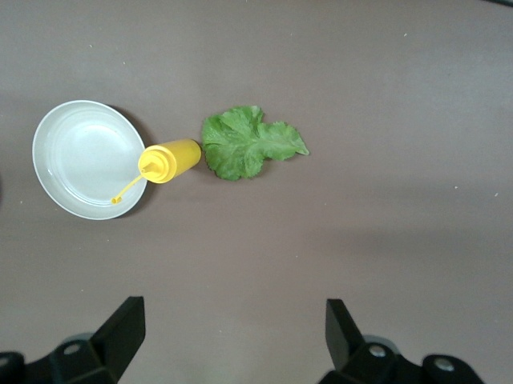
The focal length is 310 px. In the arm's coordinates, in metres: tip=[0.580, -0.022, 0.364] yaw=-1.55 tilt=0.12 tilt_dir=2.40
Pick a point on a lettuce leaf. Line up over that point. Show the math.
Lettuce leaf: at (249, 144)
Going straight down, the gripper lands at: (267, 185)
Error right in the image ≈ -0.028 m
Error up in the image ≈ 0.069 m
Image right, in the arm's axes = (cos(yaw), sin(yaw)) = (cos(-1.55), sin(-1.55)) = (0.021, -1.000)
Image up, in the arm's axes = (-sin(yaw), cos(yaw)) = (1.000, 0.021)
Move = error right × image right + error up × image up = -0.028 × (0.021, -1.000) + 0.069 × (1.000, 0.021) = (0.068, 0.029) m
Goal = tip + move = (0.580, -0.022) + (0.068, 0.029) = (0.648, 0.007) m
Length of the move = √(0.068² + 0.029²) = 0.074 m
Lined up before the move (within 0.02 m)? 0.074 ≥ 0.02, so no
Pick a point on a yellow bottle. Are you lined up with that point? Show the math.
Yellow bottle: at (170, 160)
Going straight down, the gripper lands at: (267, 185)
Error right in the image ≈ -0.114 m
Error up in the image ≈ 0.055 m
Image right, in the arm's axes = (cos(yaw), sin(yaw)) = (cos(-1.55), sin(-1.55)) = (0.021, -1.000)
Image up, in the arm's axes = (-sin(yaw), cos(yaw)) = (1.000, 0.021)
Move = error right × image right + error up × image up = -0.114 × (0.021, -1.000) + 0.055 × (1.000, 0.021) = (0.053, 0.115) m
Goal = tip + move = (0.580, -0.022) + (0.053, 0.115) = (0.633, 0.093) m
Length of the move = √(0.053² + 0.115²) = 0.127 m
Lined up (within 0.02 m)? 0.127 ≥ 0.02, so no
